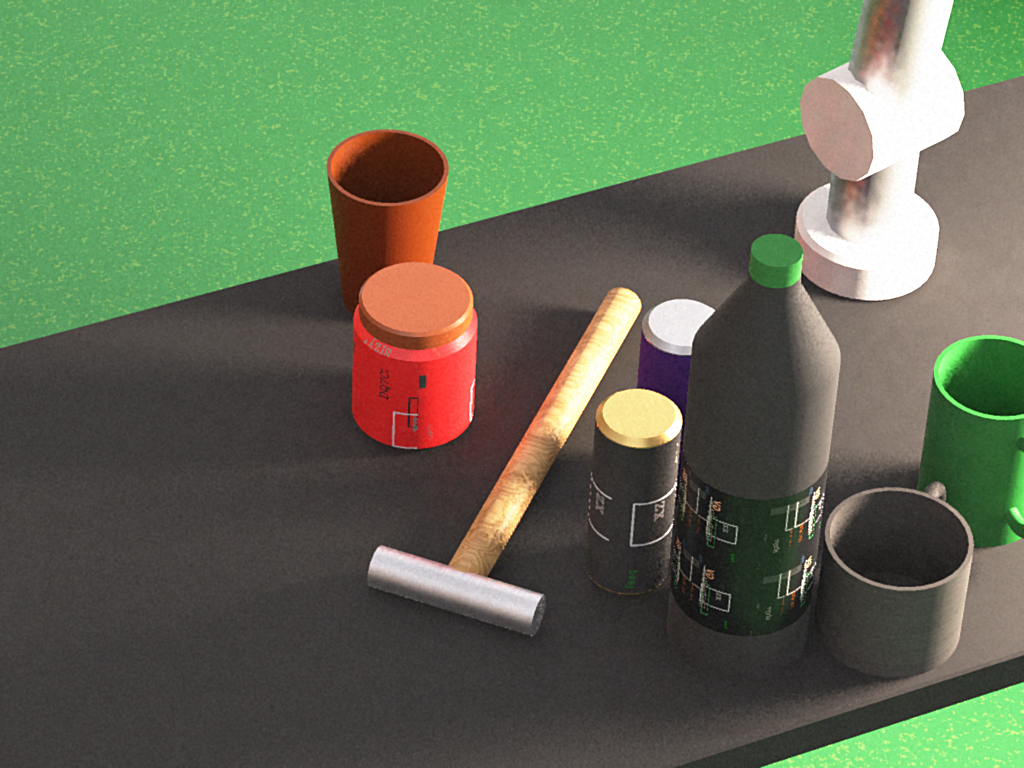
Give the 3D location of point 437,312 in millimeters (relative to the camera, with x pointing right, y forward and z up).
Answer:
(-48, 2636, 46)

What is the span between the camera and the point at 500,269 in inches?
111.37

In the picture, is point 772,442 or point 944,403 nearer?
point 772,442

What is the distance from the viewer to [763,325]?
237.8 cm

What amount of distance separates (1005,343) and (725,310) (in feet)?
0.98

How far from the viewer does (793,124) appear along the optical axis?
4070 mm

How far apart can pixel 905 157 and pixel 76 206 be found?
1352 mm

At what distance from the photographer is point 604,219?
2.87 meters

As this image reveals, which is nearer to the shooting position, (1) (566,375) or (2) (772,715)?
(2) (772,715)

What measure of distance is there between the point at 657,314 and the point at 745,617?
0.696 feet

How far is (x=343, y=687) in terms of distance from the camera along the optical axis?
99.46 inches

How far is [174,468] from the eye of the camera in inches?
105.00

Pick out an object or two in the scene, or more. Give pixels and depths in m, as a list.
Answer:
- can (633, 491): 2.531 m
- cup (384, 203): 2.698 m

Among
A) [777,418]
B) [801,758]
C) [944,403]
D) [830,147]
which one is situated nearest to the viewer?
[777,418]

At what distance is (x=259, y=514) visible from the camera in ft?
8.65

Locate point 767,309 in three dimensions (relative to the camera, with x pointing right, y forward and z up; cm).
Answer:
(14.8, 237.5, 4.3)

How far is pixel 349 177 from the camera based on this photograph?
276.2 cm

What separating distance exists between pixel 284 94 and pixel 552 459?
1.47 m
